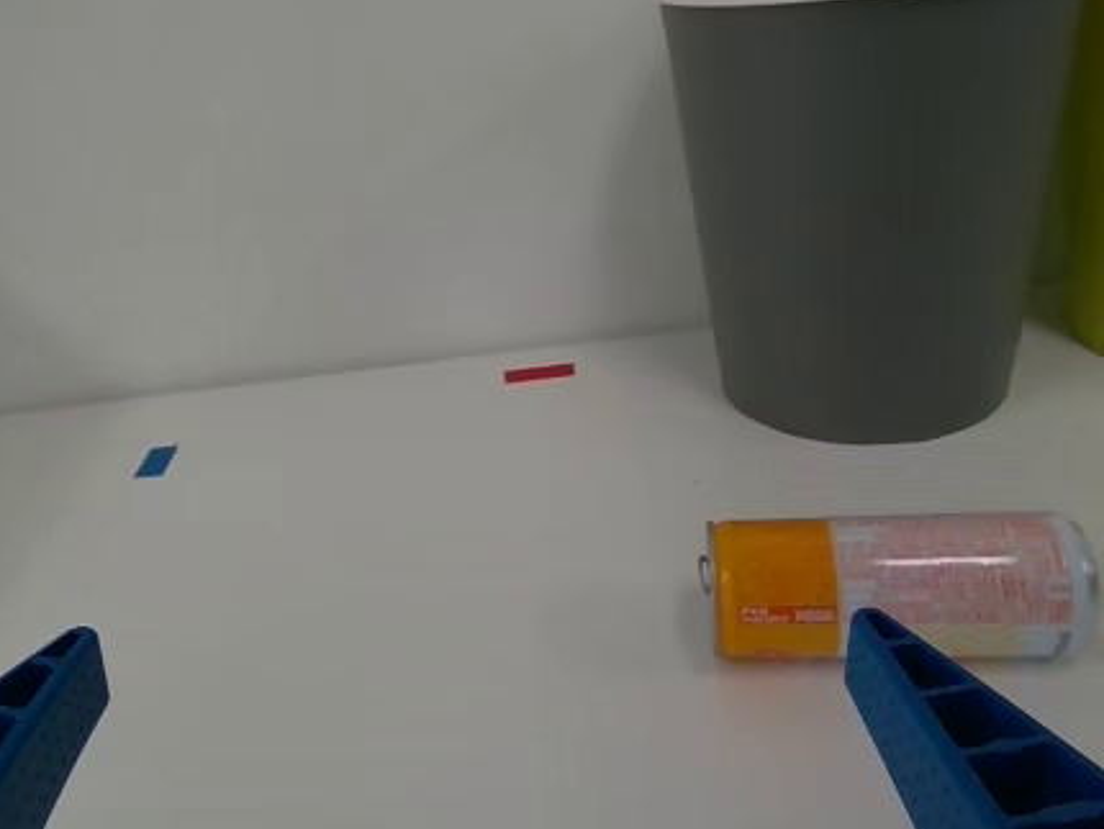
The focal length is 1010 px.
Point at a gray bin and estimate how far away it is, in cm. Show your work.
Location: (876, 216)
Edge pixels: (694, 220), (1048, 174)
Apparent size = sqrt((1048 - 694)^2 + (220 - 174)^2) = 357 px
Actual size ≈ 16.9 cm
Depth = focal length * actual size / apparent size = 1010 * 16.9 / 357 = 47.8 cm
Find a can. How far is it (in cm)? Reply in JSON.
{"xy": [902, 586], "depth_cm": 35.8}
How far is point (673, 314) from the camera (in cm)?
68.5
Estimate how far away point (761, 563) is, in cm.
37.2
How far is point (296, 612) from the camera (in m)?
0.47
